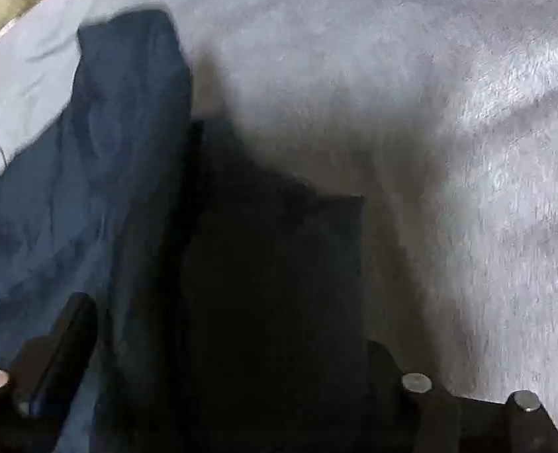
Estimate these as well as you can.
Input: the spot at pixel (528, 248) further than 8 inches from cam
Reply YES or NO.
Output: NO
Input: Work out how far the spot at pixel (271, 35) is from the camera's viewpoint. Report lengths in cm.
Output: 19.2 centimeters
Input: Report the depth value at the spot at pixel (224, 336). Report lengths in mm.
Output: 98 millimeters
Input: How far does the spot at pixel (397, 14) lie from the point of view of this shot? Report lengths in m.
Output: 0.151 meters
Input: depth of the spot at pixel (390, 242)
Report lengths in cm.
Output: 13.9 centimeters
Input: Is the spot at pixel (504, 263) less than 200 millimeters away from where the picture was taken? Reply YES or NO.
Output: YES
